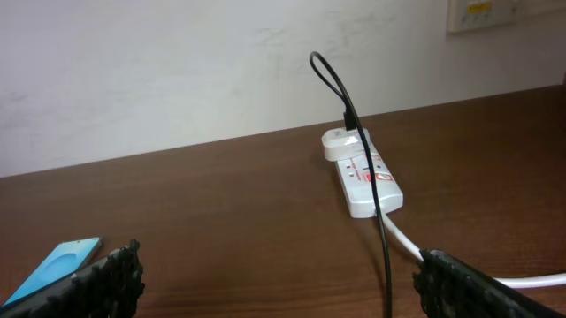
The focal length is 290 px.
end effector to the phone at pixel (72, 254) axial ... 22 cm
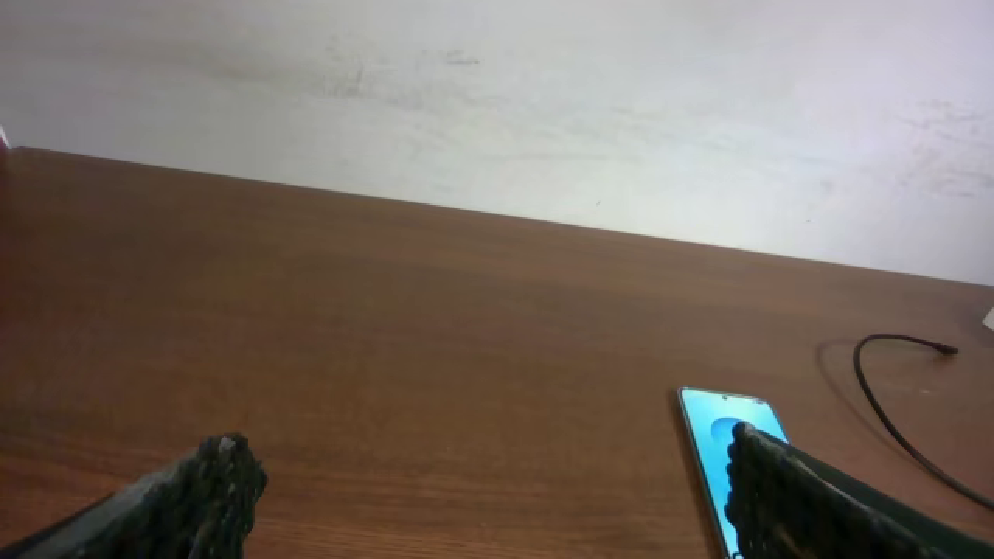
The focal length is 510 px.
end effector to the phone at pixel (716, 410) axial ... 21 cm
